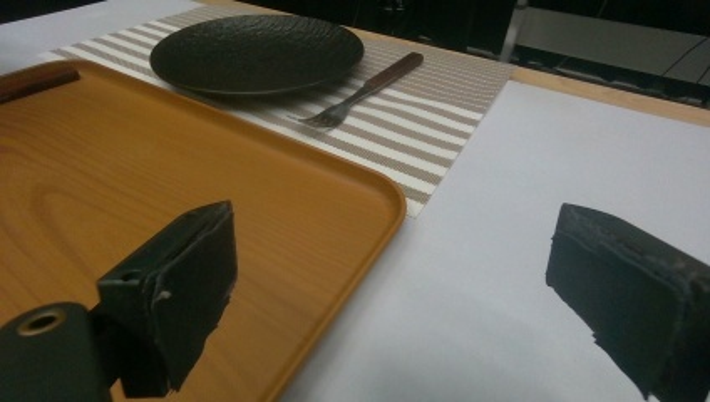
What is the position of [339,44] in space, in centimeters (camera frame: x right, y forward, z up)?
(-1.6, 38.8, 16.7)

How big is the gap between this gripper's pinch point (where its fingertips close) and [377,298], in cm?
9.0

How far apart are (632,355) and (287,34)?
1.422 feet

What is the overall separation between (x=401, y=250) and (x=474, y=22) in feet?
5.57

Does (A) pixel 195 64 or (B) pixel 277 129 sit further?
(A) pixel 195 64

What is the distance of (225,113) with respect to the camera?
0.29m

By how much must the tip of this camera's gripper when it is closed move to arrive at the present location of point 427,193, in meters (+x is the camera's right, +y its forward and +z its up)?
(0.041, 0.137, 0.011)

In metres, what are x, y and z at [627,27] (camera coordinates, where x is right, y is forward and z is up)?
(1.016, 1.346, 0.645)

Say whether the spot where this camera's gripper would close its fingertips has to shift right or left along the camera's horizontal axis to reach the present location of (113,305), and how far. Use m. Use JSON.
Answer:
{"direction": "left", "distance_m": 0.048}

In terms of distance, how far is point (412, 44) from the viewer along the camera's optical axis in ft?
1.48

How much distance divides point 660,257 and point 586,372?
13.2 cm

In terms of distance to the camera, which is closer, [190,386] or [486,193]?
[190,386]

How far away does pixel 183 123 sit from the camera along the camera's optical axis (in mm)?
298

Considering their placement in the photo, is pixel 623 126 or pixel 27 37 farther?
pixel 27 37

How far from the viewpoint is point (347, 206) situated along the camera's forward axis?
23.5 cm

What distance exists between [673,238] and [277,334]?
0.25 meters

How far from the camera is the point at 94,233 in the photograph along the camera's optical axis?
0.21 metres

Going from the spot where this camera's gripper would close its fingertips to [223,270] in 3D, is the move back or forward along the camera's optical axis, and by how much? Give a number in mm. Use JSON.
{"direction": "back", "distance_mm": 33}

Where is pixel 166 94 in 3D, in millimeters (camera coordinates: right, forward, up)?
(-164, 315, 92)

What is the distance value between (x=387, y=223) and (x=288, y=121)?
14.0 cm

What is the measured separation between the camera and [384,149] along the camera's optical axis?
28.4cm

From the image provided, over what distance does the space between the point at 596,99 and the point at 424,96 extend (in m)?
0.17

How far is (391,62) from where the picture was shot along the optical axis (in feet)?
1.31

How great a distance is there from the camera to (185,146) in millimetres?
275

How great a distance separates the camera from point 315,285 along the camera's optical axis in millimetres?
192

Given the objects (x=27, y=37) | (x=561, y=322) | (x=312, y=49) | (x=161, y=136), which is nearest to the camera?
(x=561, y=322)

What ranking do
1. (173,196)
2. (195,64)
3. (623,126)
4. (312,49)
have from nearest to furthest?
(173,196)
(623,126)
(195,64)
(312,49)
